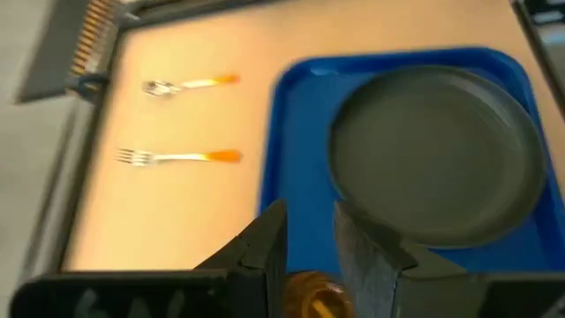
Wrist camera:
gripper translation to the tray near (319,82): Right by 4.5 cm, up by 1.6 cm, forward by 39.5 cm.
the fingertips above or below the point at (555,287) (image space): Above.
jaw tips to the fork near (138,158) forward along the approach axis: 35.4 cm.
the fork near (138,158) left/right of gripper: Left.
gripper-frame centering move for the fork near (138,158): Left by 25.8 cm, down by 10.3 cm.
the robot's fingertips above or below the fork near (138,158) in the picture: Below.
